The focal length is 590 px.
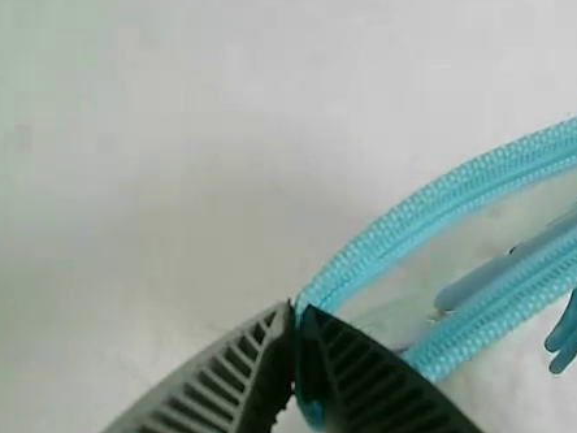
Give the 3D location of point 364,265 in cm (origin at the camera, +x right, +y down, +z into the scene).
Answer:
(1.7, 1.1, 13.4)

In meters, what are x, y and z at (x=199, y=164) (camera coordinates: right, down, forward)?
(-0.054, -0.032, 0.360)

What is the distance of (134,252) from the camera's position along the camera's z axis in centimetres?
34.4

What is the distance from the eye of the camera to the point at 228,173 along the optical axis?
356 millimetres

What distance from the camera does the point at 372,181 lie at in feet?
1.138

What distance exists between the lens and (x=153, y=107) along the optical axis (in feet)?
1.232

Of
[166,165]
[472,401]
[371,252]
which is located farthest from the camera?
[166,165]

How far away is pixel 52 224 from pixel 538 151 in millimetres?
292

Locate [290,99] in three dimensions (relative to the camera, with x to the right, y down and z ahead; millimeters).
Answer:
(1, -74, 370)

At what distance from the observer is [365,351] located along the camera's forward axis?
0.112 m

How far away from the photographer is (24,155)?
37.1 centimetres

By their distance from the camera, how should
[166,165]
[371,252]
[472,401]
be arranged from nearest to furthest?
[371,252]
[472,401]
[166,165]

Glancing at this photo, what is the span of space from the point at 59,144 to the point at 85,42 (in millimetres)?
75

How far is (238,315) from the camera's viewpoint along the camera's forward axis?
327 mm

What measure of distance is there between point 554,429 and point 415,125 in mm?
185

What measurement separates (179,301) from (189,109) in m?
0.121

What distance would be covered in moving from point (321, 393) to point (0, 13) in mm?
398

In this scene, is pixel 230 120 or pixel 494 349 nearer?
pixel 494 349

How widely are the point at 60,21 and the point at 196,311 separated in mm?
223

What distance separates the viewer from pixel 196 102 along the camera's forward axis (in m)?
0.374

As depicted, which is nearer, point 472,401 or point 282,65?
point 472,401

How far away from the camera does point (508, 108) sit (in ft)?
1.166
